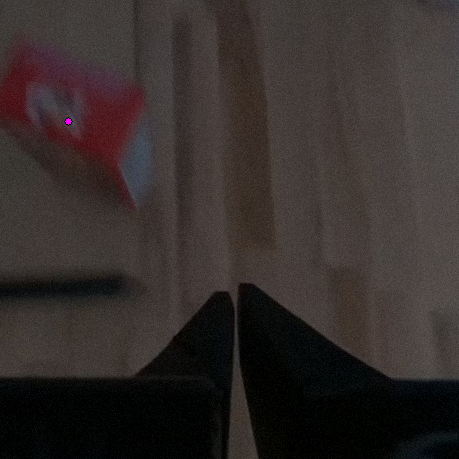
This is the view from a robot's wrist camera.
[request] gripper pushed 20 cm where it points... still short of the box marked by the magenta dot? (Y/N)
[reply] N
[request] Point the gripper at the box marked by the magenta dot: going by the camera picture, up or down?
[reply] up
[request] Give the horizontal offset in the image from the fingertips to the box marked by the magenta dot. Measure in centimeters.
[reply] left 7.5
